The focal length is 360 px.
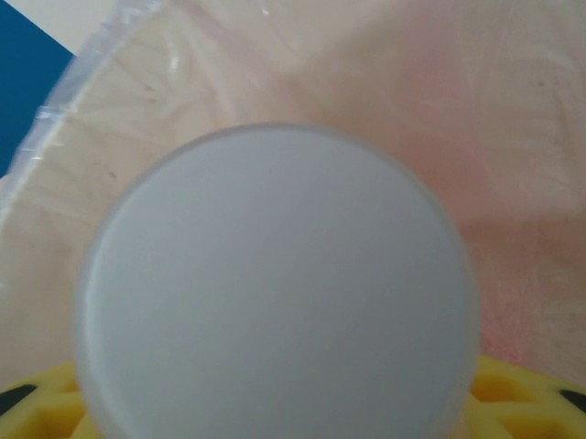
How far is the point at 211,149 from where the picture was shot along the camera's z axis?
6.1 cm

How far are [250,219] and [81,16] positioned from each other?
37.9cm

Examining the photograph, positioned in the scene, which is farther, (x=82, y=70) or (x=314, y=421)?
(x=82, y=70)

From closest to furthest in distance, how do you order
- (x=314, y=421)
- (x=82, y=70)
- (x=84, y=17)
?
(x=314, y=421), (x=84, y=17), (x=82, y=70)

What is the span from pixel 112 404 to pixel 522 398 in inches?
2.67

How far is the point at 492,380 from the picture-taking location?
0.07 metres

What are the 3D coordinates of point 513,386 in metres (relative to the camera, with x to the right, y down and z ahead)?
(0.041, 0.031, 0.065)

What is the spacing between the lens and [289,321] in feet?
0.17

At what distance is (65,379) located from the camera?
68 millimetres

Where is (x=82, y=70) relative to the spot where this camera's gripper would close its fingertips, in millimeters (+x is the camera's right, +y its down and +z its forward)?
(-219, -189, 278)

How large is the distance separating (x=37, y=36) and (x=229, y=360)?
1.349 feet

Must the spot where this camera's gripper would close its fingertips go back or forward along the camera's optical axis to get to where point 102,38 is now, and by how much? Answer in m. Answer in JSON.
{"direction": "forward", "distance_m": 0.257}

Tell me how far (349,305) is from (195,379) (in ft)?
0.08

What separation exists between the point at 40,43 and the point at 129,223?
15.42 inches

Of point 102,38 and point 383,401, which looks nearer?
point 383,401

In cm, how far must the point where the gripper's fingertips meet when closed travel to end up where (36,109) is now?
44.5

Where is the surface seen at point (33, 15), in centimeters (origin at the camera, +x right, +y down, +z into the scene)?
(-22.9, -18.2, 31.8)

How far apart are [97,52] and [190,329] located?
40.4 centimetres

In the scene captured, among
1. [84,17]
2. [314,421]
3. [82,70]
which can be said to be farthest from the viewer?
[82,70]

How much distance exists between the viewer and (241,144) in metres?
0.06

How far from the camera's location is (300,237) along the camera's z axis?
0.184 ft

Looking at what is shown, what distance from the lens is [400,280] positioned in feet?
0.18

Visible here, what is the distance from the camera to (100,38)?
35.0 centimetres

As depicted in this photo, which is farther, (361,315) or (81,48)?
(81,48)

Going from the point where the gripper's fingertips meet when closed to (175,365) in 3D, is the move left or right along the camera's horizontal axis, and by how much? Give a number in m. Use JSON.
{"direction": "left", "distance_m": 0.018}

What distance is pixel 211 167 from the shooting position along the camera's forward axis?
0.197 ft

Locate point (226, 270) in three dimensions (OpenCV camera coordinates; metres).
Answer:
(-0.010, 0.008, 0.055)
